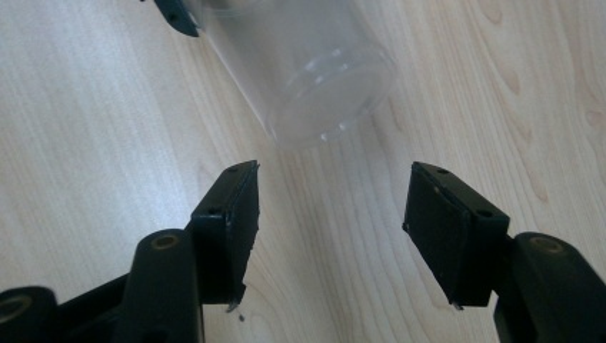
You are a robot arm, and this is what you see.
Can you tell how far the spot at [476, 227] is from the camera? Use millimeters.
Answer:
69
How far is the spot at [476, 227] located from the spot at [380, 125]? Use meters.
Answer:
0.143
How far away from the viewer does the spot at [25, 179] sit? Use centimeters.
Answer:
17.3
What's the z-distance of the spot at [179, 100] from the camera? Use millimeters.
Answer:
183
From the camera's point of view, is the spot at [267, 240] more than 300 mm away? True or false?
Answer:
false
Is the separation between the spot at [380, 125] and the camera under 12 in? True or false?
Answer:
true
